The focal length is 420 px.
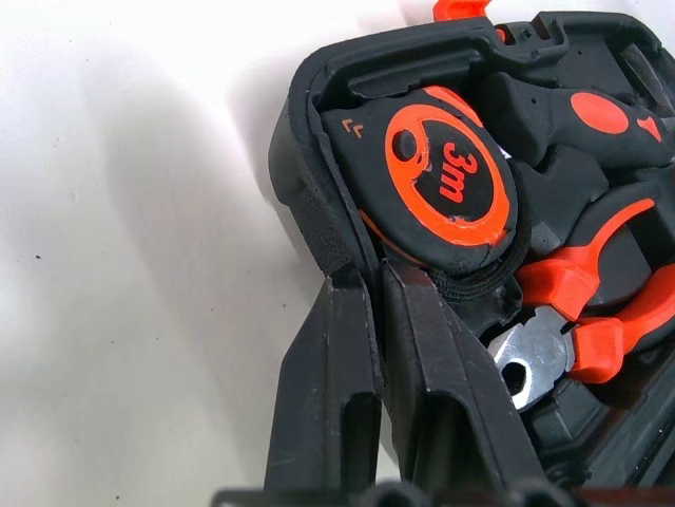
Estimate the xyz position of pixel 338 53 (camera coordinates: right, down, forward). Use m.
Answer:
(0.000, -0.055, 0.114)

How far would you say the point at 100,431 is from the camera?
107mm

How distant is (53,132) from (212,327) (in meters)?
0.077

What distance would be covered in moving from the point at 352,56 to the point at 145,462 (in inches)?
4.84

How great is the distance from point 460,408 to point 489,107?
125 mm

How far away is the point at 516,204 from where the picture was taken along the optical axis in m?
0.123

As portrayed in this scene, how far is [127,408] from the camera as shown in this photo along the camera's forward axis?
11.1cm

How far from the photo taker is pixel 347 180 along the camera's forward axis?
0.344ft

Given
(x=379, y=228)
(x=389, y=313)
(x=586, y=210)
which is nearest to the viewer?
(x=389, y=313)

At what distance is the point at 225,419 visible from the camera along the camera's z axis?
11.9 centimetres

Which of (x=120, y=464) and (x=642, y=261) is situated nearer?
(x=120, y=464)

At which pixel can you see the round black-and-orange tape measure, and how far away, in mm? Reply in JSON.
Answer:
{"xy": [438, 190], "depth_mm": 110}

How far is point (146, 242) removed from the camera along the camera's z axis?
126 mm

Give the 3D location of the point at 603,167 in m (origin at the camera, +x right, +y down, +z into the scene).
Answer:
(0.103, -0.033, 0.158)

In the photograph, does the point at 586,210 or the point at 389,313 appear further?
the point at 586,210

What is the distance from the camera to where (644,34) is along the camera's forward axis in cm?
19.1

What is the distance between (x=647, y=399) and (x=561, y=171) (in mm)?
79

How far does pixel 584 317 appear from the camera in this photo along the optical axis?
5.39 inches
